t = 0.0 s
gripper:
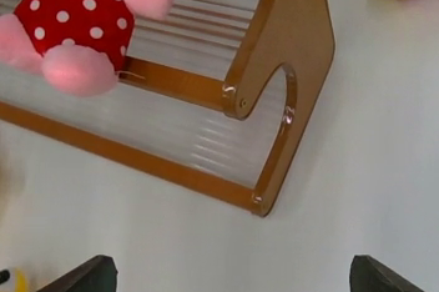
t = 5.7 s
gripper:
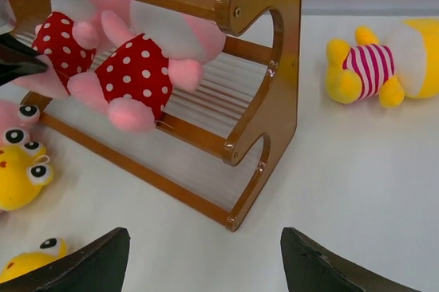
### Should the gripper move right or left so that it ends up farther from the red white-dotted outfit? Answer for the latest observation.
right

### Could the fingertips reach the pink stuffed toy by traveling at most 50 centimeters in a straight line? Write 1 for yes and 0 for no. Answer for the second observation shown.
1

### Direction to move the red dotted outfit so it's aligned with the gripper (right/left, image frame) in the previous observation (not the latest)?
right

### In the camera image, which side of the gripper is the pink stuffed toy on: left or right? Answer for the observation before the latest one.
left

